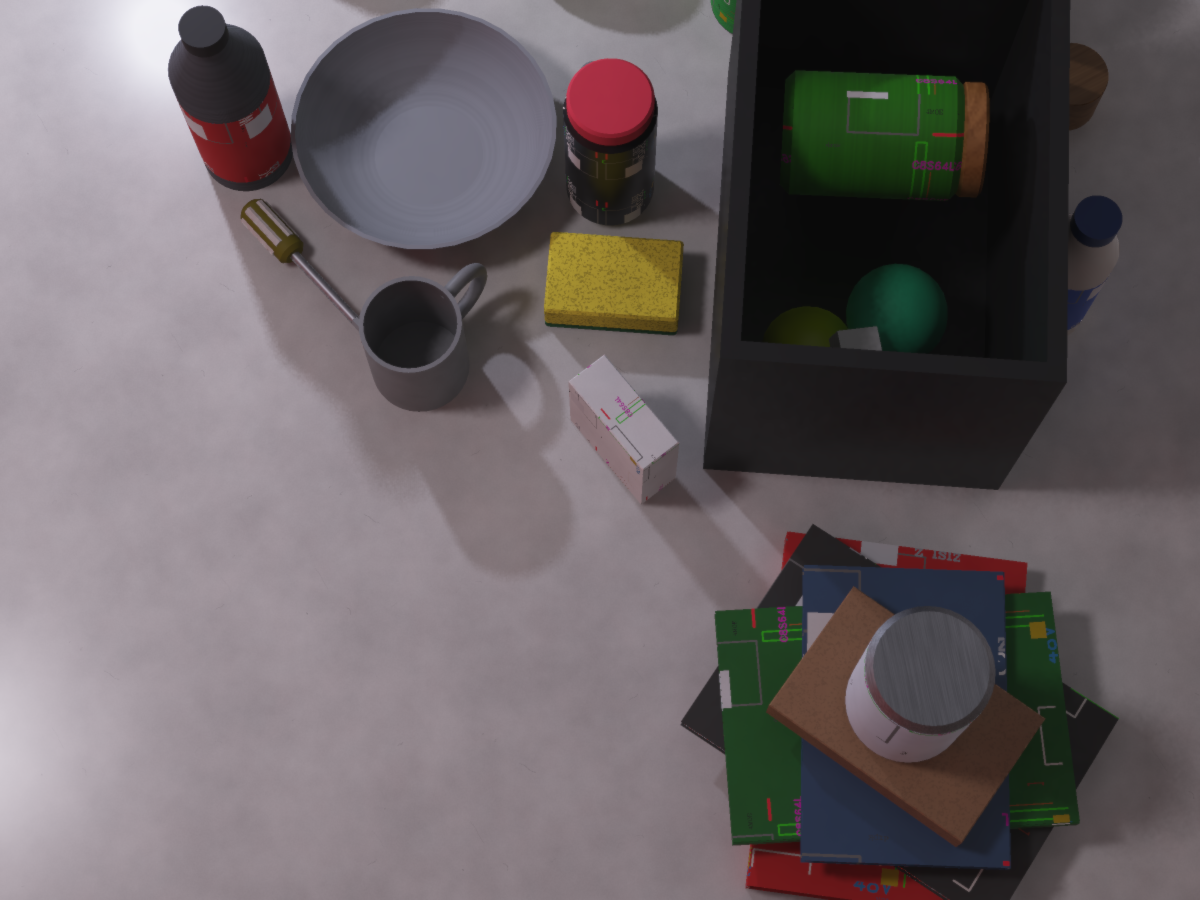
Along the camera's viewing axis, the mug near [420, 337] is 143 centimetres out.
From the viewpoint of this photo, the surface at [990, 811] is 128 centimetres away.
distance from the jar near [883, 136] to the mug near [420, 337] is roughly 36 centimetres
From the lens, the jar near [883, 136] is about 127 centimetres away.
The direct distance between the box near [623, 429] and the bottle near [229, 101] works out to 33 centimetres.
